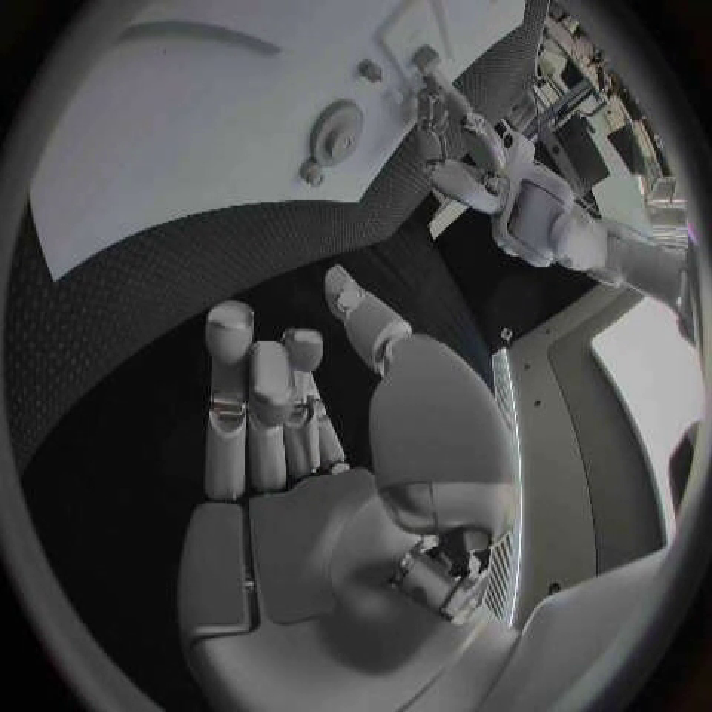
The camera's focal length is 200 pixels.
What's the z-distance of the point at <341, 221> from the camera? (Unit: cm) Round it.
35 cm

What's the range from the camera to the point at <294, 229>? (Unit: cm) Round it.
26 cm

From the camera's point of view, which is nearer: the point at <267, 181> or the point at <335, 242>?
the point at <267, 181>

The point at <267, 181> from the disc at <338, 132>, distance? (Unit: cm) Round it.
8 cm

